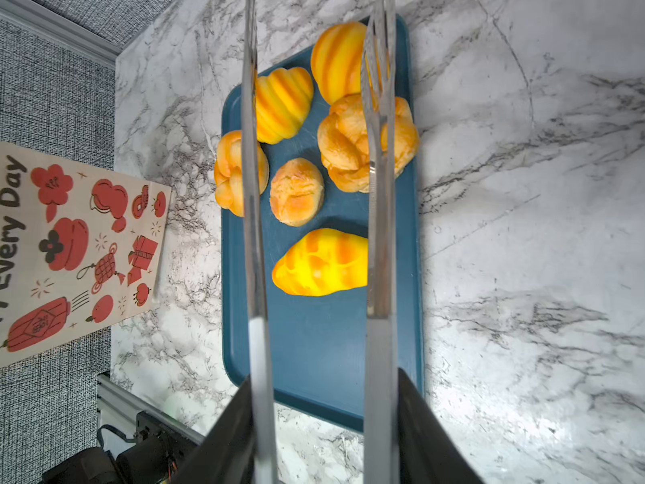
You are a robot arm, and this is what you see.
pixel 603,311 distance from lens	18.2 centimeters
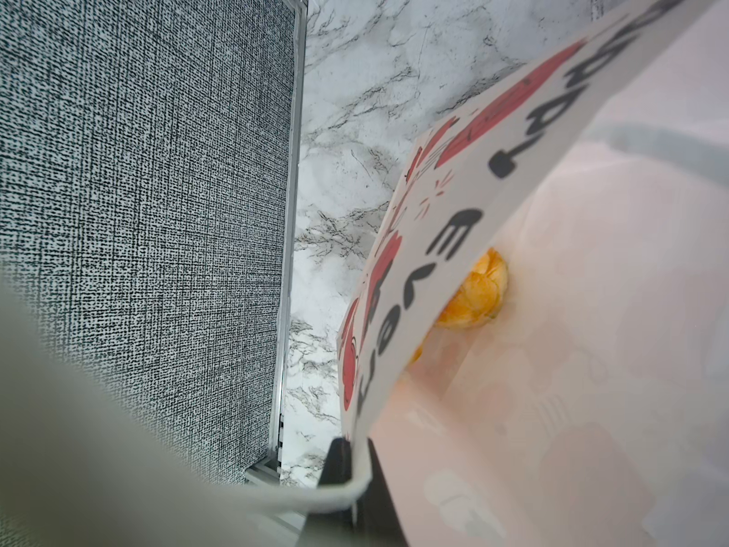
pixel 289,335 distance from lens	42.4 centimeters
